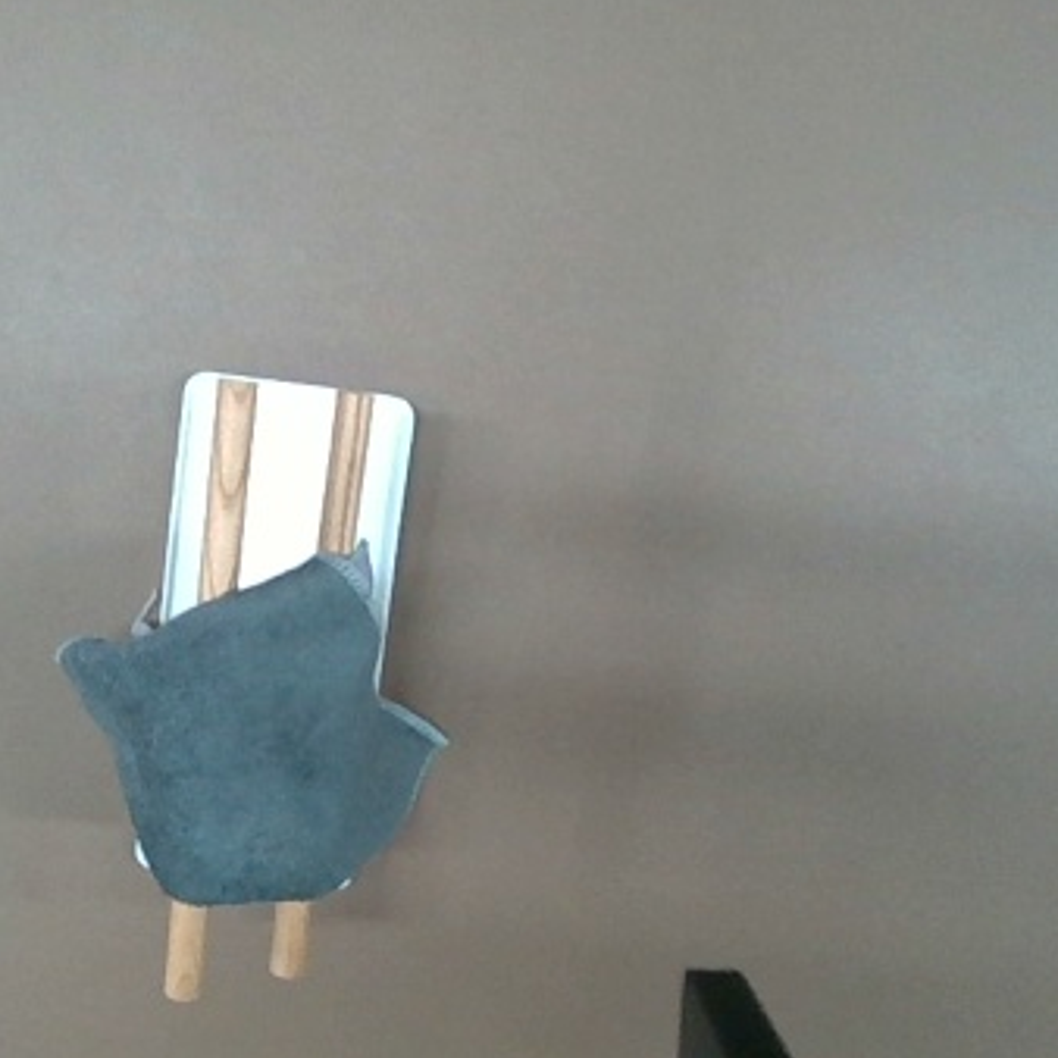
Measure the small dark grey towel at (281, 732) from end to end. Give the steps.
Physical size ≈ 10.6 cm
Edges: (126, 798), (376, 692)
Apparent size = √((376 − 126)² + (798 − 692)²) = 272 px
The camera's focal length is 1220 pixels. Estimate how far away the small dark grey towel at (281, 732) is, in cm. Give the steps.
Depth = focal length × physical size / apparent size = 1220 × 10.6 / 272 = 47.5 cm
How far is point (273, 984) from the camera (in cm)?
59.5
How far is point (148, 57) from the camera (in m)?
0.538
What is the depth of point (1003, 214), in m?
0.558
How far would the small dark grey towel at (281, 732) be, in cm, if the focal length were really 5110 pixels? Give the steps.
Depth = focal length × physical size / apparent size = 5110 × 10.6 / 272 = 199.1 cm
